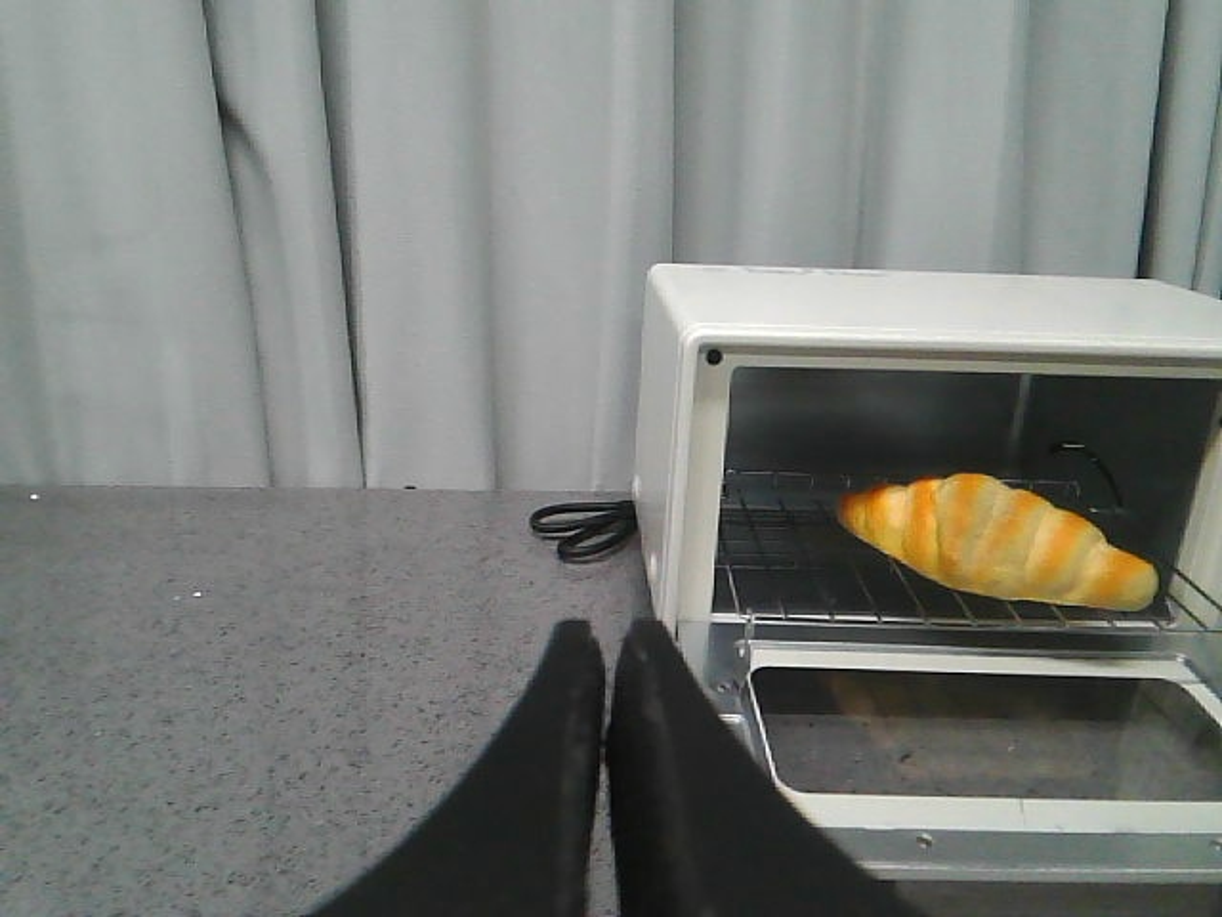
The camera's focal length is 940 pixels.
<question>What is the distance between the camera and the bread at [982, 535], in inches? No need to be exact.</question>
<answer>18 inches</answer>
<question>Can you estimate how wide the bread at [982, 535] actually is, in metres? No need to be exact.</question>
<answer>0.06 metres</answer>
